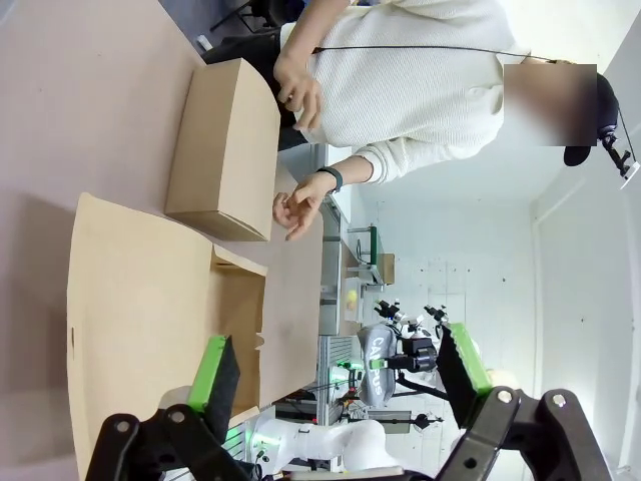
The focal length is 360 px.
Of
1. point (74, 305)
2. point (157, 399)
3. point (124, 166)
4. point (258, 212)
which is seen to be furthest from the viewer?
point (258, 212)

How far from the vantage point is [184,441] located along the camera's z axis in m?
0.079

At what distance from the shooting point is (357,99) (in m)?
0.781

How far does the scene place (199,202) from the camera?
0.443m

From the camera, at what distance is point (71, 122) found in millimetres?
294

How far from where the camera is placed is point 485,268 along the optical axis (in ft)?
10.940

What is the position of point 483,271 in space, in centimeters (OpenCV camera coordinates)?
(160.3, 24.8, 333.1)

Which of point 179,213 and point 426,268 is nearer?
point 179,213

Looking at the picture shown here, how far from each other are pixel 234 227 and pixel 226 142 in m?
0.132

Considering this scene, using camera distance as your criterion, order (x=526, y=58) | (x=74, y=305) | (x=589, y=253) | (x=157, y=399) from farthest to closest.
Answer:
(x=589, y=253), (x=526, y=58), (x=157, y=399), (x=74, y=305)

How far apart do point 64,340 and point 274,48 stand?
30.04 inches

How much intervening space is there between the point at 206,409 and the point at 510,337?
3.555m

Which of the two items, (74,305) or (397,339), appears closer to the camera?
(74,305)

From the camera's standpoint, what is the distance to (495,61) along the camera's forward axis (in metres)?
0.680

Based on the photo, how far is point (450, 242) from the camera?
139.31 inches

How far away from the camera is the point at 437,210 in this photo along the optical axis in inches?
144.91

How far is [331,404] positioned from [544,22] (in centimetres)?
296.0

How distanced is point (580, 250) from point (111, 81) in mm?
2962

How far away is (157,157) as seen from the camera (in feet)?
1.436

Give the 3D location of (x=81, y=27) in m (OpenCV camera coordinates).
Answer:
(-0.259, -0.236, 0.280)

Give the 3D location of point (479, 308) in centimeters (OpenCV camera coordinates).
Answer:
(152.8, 59.9, 323.7)

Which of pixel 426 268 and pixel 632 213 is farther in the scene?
pixel 426 268

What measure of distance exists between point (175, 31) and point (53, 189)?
0.313 metres
